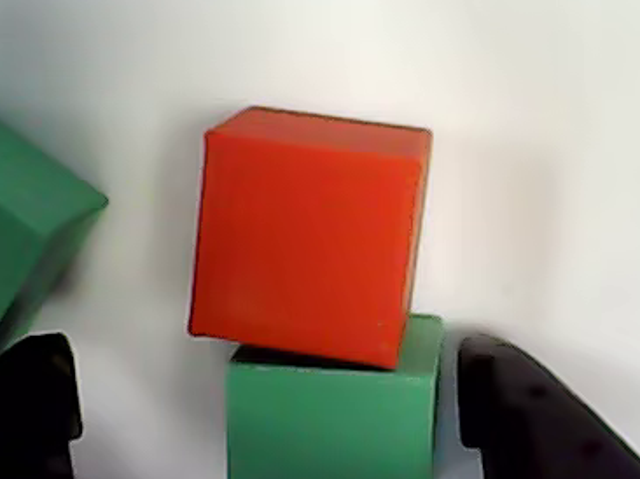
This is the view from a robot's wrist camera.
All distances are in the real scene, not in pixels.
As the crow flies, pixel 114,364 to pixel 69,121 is 1.1 in.
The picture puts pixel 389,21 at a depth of 3.9 in.
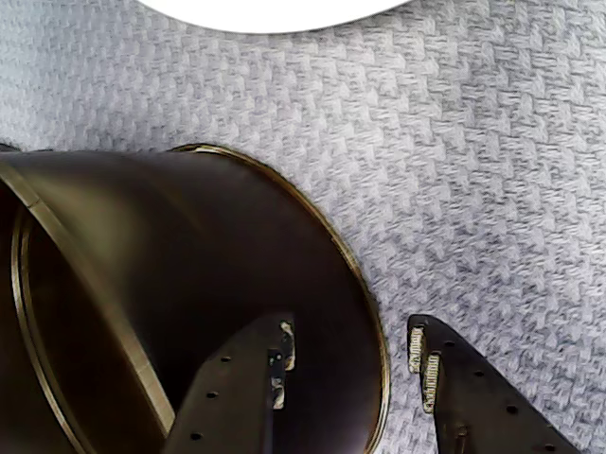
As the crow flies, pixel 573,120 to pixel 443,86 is 1.6 in.
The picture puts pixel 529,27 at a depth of 5.1 in.
